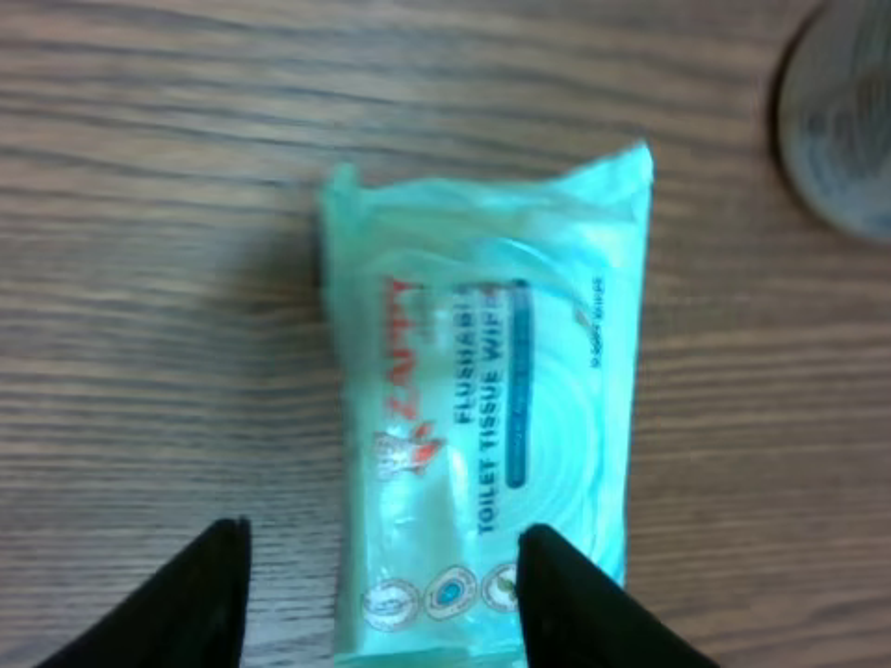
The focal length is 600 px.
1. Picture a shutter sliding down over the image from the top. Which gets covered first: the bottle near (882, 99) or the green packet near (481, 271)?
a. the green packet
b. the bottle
b.
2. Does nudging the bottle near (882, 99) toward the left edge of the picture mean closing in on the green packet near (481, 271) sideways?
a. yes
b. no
a.
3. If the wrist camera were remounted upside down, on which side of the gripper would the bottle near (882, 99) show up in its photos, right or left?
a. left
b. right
a.
